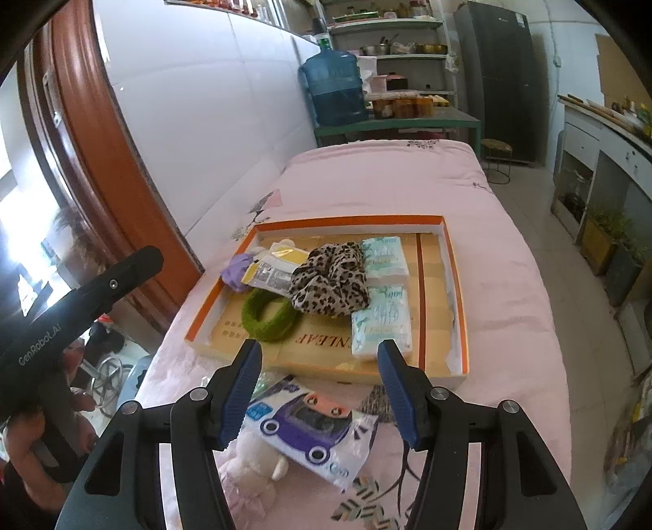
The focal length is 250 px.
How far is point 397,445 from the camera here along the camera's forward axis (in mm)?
170

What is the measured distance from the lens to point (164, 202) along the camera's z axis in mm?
332

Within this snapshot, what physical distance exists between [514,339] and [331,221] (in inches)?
11.41

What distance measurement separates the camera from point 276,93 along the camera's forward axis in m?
0.680

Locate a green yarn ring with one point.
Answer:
(269, 314)

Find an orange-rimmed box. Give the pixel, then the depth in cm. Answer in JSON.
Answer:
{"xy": [456, 293], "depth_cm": 23.5}

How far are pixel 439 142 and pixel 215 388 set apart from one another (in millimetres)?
749

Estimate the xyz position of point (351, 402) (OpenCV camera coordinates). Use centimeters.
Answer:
(2.7, 11.2, 20.7)

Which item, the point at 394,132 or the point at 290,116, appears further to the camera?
the point at 394,132

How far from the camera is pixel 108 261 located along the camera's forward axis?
1.032 feet

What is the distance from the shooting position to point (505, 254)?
281 millimetres

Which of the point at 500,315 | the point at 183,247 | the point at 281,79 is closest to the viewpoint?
the point at 500,315

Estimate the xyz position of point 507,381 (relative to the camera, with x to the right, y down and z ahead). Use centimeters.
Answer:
(17.6, 9.6, 17.4)

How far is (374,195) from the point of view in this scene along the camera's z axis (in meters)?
0.454

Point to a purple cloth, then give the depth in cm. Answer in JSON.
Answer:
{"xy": [236, 269], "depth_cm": 31.0}

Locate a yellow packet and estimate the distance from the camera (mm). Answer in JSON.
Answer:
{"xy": [277, 265], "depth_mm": 289}

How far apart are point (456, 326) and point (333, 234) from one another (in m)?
0.226

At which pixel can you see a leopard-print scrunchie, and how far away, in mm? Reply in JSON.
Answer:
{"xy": [330, 281], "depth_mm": 243}

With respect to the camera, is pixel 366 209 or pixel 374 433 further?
pixel 366 209

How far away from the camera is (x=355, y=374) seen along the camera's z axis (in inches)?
7.89

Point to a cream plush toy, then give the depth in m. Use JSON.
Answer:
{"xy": [252, 456], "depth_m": 0.153}

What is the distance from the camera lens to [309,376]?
0.753 ft

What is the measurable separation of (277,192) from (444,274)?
434mm
